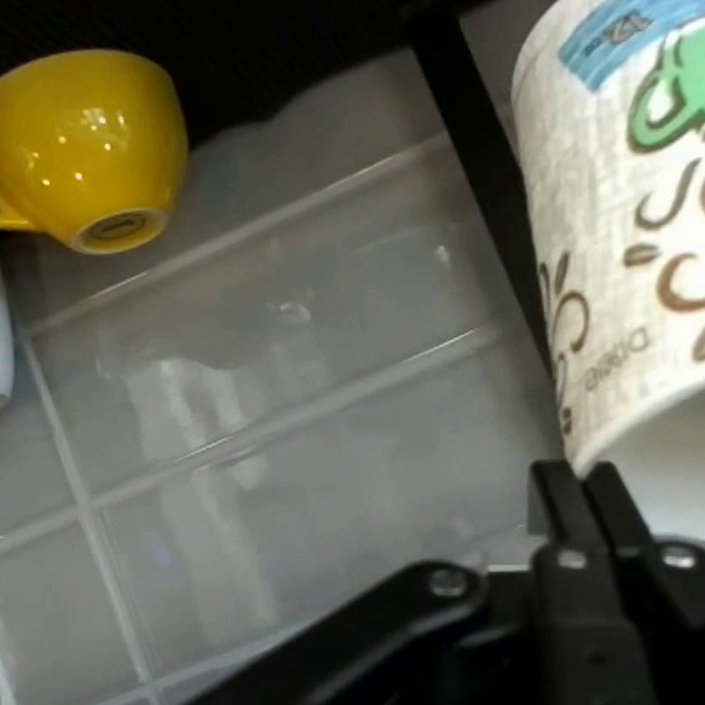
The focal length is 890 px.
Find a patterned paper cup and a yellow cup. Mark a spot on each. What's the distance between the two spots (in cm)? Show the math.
Patterned paper cup: at (694, 307), depth ~ 14.8 cm
Yellow cup: at (76, 128), depth ~ 37.2 cm
Offset in the image plane ~ 21.5 cm
Depth offset = 37.2 - 14.8 = 22.4 cm
Distance = sqrt(offset in the image plane**2 + depth offset**2) = sqrt(21.5**2 + 22.4**2) = 31.0 cm
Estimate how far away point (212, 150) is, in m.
0.47
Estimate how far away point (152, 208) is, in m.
0.40
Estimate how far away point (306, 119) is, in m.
0.47
